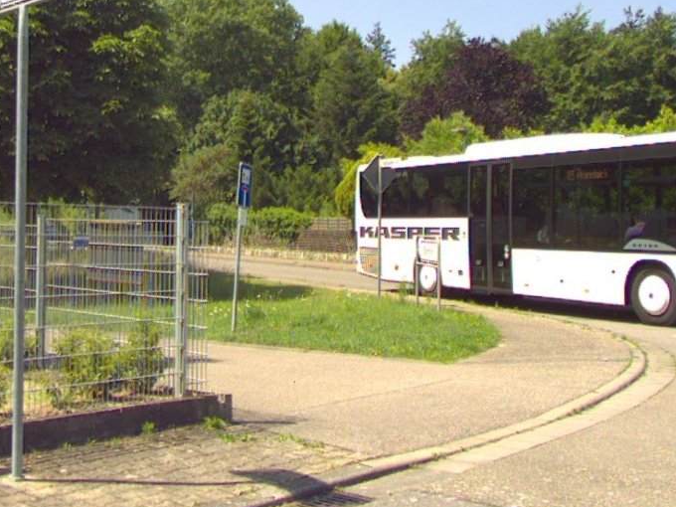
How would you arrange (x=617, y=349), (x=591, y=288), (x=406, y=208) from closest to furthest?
(x=617, y=349)
(x=591, y=288)
(x=406, y=208)

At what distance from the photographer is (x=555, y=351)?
1286 centimetres

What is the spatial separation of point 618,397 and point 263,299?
34.7 feet

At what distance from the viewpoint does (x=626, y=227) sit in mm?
18080

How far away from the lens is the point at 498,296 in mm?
23361

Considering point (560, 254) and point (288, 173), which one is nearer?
point (560, 254)

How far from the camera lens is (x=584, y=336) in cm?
1547

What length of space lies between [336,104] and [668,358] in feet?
204

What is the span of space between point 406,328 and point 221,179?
44.3 meters

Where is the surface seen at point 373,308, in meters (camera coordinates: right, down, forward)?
(0.52, 0.88, 16.94)

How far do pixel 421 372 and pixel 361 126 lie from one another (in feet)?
222

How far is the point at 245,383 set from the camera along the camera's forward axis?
9.81 meters

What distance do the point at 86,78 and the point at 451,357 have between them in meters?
10.8

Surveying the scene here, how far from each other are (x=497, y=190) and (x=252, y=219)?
93.3 feet

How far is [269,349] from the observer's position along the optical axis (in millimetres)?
13390

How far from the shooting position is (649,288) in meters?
17.8

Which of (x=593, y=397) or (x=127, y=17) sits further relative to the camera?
(x=127, y=17)

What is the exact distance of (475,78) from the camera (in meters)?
60.6

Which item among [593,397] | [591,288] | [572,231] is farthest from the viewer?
[572,231]

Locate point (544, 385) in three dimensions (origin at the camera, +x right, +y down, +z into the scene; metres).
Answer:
(1.84, 1.18, 9.96)

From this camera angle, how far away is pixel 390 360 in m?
12.3

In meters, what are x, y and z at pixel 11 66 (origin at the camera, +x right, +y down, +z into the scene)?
(-6.50, -3.64, 18.91)

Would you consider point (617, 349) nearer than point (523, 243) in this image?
Yes
